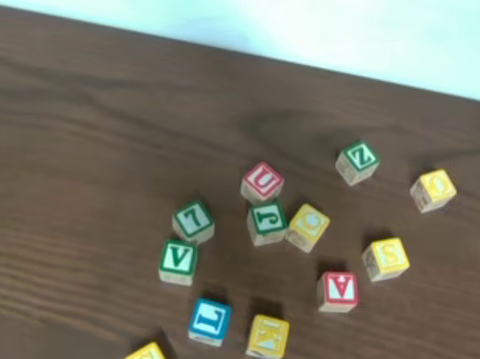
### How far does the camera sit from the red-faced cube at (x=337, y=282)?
45.6 centimeters

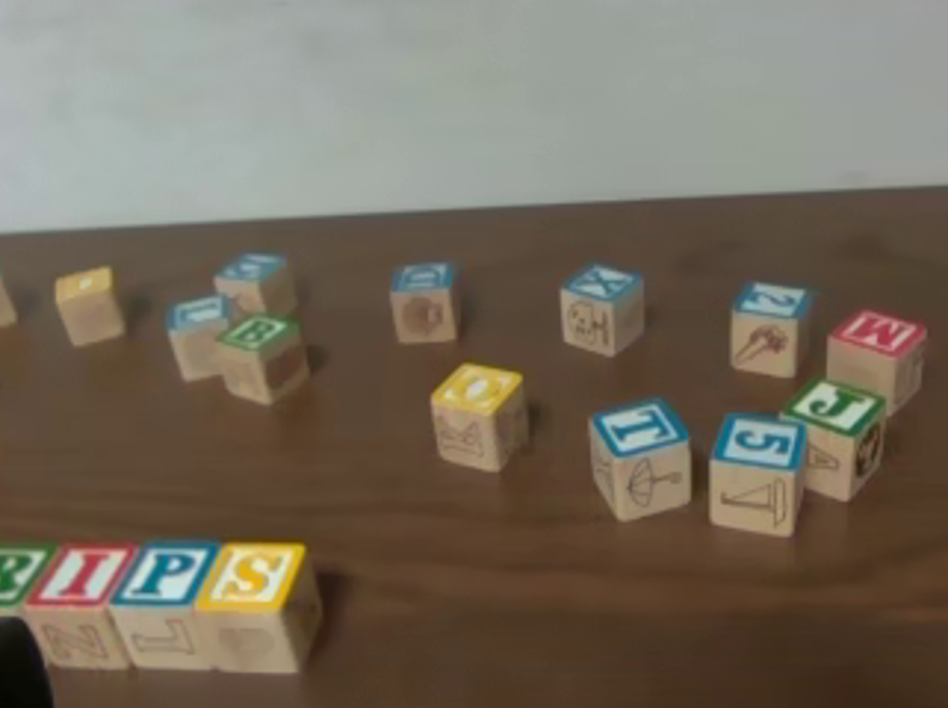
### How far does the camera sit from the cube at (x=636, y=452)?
34.8 centimeters

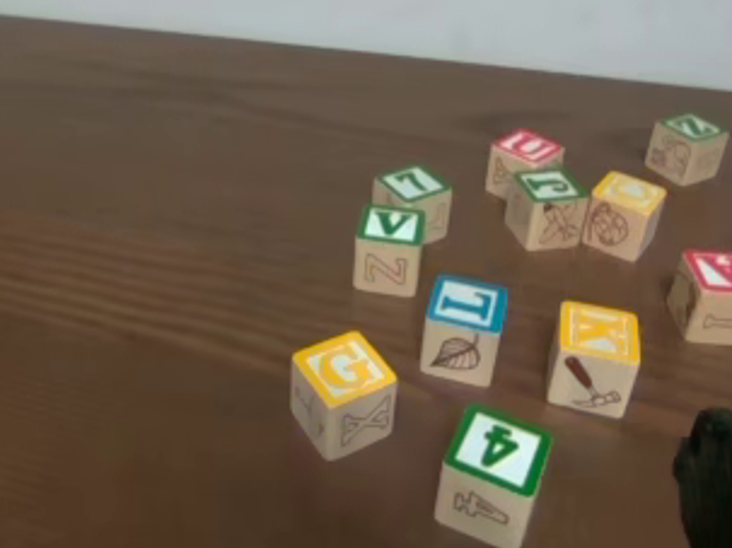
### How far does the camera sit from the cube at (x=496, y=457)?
25.9 centimeters

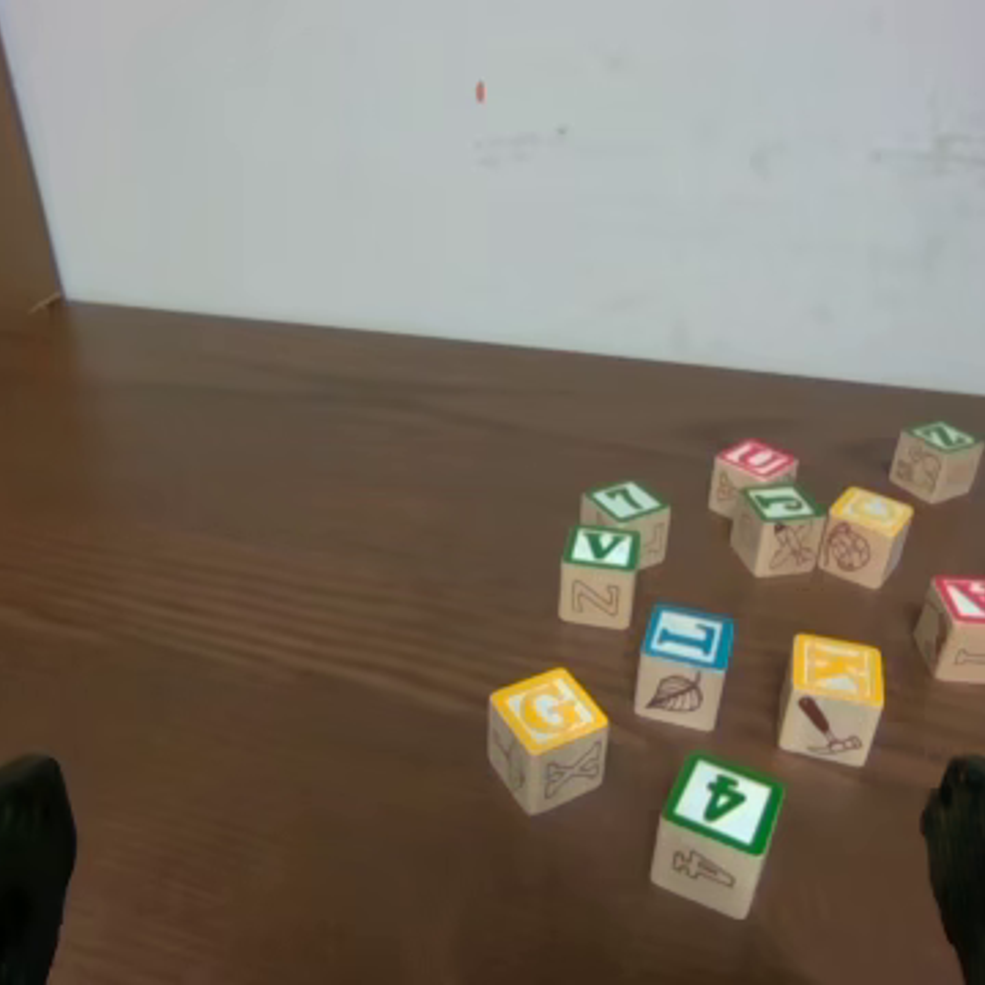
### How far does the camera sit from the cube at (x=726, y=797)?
26.3 centimeters

